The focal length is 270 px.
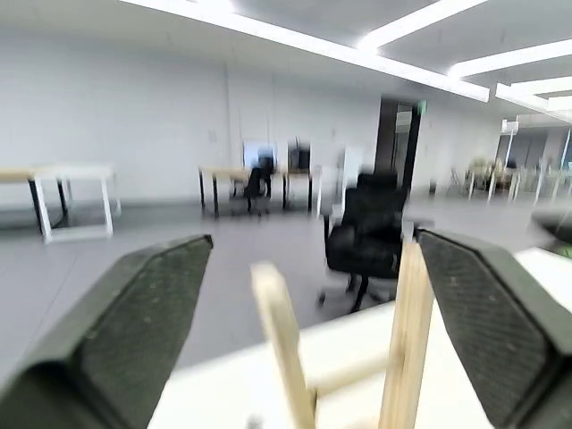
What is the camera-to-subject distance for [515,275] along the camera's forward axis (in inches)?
2.41

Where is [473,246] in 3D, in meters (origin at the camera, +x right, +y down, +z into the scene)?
(0.046, 0.004, 0.071)

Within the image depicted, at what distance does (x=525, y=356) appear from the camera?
54 mm

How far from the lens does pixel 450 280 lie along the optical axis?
0.253 ft

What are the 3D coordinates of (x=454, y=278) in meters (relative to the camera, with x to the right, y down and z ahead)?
(0.044, 0.014, 0.075)

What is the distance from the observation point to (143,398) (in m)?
0.061

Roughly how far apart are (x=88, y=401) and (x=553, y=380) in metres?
0.086

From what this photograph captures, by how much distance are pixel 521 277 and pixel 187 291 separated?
0.282 feet

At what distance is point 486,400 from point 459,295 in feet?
0.081

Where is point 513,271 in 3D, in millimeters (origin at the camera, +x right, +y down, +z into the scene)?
(50, 10, 62)

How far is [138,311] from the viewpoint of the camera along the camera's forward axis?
61 millimetres

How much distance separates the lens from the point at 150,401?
0.064 m

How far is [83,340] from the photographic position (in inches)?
1.88

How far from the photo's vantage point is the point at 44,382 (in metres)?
0.044

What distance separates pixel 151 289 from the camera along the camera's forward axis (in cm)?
6.5

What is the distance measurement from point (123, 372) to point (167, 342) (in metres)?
0.014

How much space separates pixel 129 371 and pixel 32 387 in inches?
0.67
